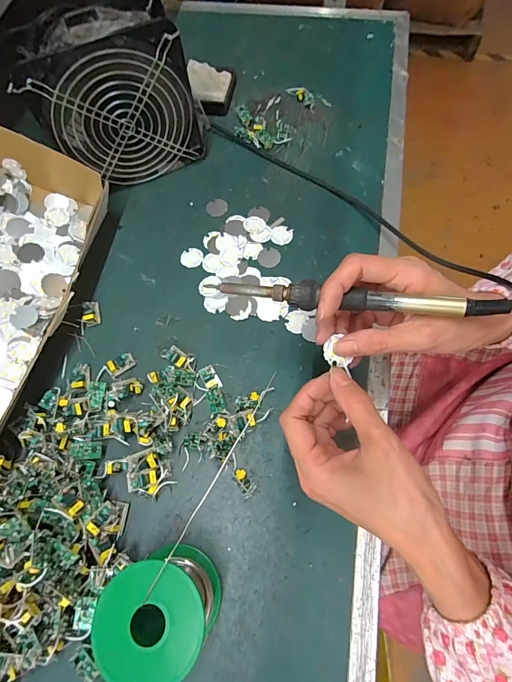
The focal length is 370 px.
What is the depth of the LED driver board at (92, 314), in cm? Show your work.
Opposite edges: (91, 301), (91, 326)
Actual span ≈ 2.6 cm
Span in pixels = 326 − 301 = 25 px
Depth = focal length × actual span ÷ span in pixels = 370 × 2.6 ÷ 25 = 38.5 cm
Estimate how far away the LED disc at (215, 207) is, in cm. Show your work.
Opposite edges: (205, 207), (228, 207)
Actual span ≈ 2.6 cm
Span in pixels = 228 − 205 = 23 px
Depth = focal length × actual span ÷ span in pixels = 370 × 2.6 ÷ 23 = 41.8 cm
